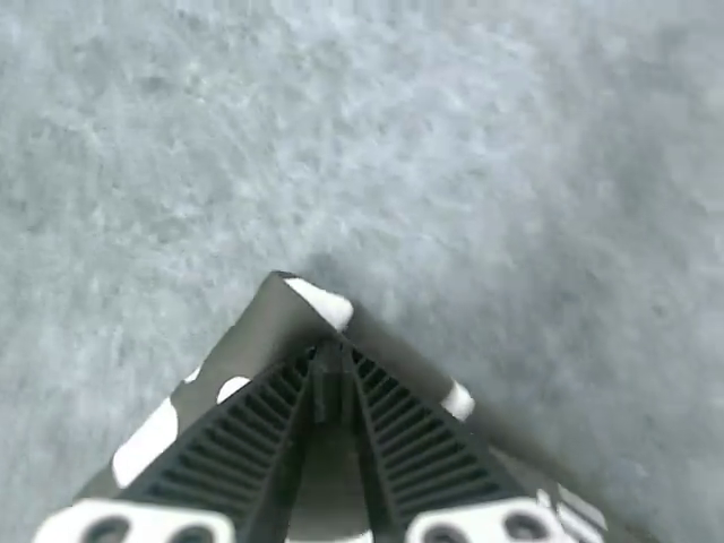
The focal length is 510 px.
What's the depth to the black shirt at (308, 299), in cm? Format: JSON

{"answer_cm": 12.2}

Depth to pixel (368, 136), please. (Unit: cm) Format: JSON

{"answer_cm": 12.8}

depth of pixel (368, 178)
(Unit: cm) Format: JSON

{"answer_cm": 12.9}

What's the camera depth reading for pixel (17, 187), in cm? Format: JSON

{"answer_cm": 12.1}

